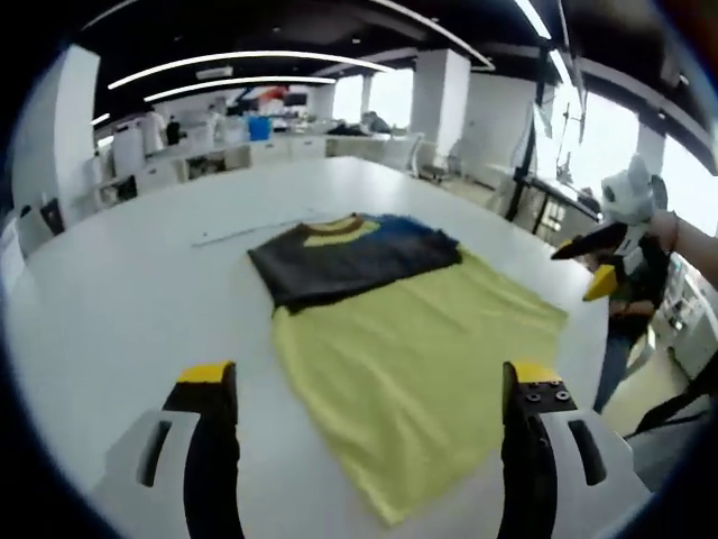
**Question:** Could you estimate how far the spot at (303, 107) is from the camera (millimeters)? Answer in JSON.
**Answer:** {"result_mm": 4549}

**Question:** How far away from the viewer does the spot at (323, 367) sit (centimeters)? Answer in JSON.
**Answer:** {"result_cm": 19.9}

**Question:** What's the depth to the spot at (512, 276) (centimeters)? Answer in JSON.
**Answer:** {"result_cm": 35.7}

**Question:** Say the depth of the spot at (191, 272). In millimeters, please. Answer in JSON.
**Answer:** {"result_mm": 284}

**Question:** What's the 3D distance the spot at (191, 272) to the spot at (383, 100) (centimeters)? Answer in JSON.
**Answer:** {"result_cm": 616.0}

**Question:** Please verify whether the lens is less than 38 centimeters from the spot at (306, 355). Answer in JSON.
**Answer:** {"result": true}

